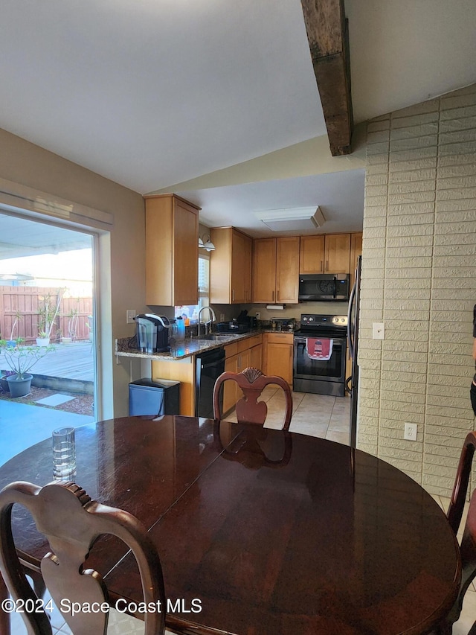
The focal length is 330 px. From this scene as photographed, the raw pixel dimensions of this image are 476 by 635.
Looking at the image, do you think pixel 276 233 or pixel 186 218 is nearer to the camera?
pixel 186 218

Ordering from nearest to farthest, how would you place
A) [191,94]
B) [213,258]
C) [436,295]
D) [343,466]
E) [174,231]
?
[343,466], [191,94], [436,295], [174,231], [213,258]

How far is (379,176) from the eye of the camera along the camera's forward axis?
2312mm

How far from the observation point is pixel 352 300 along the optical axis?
2568 millimetres

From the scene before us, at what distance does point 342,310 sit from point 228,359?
2358 mm

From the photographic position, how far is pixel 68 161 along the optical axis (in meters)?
2.34

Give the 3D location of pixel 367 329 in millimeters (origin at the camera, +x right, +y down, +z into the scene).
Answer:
(957, 88, 2418)

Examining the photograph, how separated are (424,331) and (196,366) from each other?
6.14ft

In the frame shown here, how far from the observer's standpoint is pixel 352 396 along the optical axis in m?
2.58

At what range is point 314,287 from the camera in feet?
16.5

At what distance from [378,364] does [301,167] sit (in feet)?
5.38

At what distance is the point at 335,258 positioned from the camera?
4.93 meters

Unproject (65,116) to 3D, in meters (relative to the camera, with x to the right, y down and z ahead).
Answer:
(-1.01, -1.17, 1.91)

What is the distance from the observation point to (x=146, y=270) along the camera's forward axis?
3.25 meters

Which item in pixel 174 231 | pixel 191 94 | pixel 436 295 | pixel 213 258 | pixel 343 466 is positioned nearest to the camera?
pixel 343 466

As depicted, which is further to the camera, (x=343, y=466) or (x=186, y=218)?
(x=186, y=218)

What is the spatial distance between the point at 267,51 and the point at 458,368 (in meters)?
2.20

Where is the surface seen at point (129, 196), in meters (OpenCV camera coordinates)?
(-0.99, -1.10, 2.98)

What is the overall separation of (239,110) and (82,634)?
2.42m

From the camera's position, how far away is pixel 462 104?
6.99ft

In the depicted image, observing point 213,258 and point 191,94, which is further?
point 213,258

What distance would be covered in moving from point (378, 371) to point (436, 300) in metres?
0.63

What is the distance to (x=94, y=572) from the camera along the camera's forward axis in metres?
0.61
